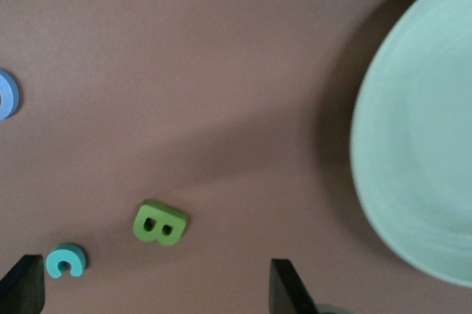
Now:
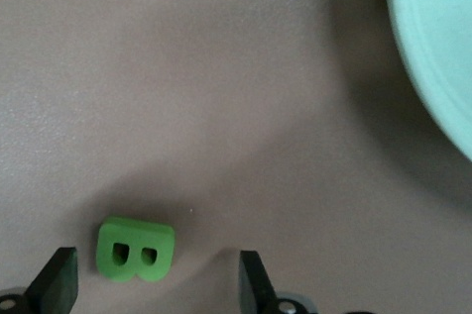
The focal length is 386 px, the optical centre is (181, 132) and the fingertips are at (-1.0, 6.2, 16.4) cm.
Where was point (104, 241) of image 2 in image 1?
[141, 215]
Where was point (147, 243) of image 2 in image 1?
[168, 222]
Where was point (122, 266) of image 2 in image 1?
[148, 232]
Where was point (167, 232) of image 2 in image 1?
[182, 217]
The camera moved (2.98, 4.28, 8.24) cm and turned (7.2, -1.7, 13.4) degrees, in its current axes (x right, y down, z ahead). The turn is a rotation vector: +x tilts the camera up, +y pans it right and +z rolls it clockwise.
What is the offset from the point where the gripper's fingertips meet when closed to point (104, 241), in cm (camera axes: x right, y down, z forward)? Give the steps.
In image 1: (141, 215)
Lens distortion: small
With the camera's turn undone = (141, 215) rotated by (-7.2, 1.7, -13.4) degrees = (178, 273)
Shift in x = 178 - 104 = 74 px
Pixels from centre = 178 - 181 = -3 px
Depth = (focal length × move right - pixels from centre × move ahead) / shift = (386 × 2.98 - (-3) × 8.24) / 74 = (1150.28 - (-24.72)) / 74 = 1175 / 74 = 15.9 cm
Right of the camera = (x - centre x) × depth / focal length = (104 - 181) × 15.9 / 386 = -3.2 cm
Down from the camera = (y - centre y) × depth / focal length = (241 - 132) × 15.9 / 386 = 4.5 cm
Offset = (right, down, depth) - fingertips = (-3.2, 4.5, 15.9) - (-1.0, 6.2, 16.4) = (-2.2, -1.7, -0.5) cm
Between the fingers? no
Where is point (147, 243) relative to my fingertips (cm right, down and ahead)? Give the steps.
In image 1: (168, 222)
Lens distortion: small
With the camera's turn undone = (168, 222) rotated by (-7.2, 1.7, -13.4) degrees = (207, 274)
Shift in x = 207 - 147 = 60 px
Pixels from centre = 207 - 181 = 26 px
Depth = (focal length × move right - pixels from centre × move ahead) / shift = (386 × 2.98 - 26 × 8.24) / 60 = (1150.28 - 214.24) / 60 = 936.04 / 60 = 15.6 cm
Right of the camera = (x - centre x) × depth / focal length = (147 - 181) × 15.6 / 386 = -1.4 cm
Down from the camera = (y - centre y) × depth / focal length = (243 - 132) × 15.6 / 386 = 4.5 cm
Offset = (right, down, depth) - fingertips = (-1.4, 4.5, 15.6) - (-1.0, 6.2, 16.4) = (-0.4, -1.7, -0.8) cm
Between the fingers? maybe
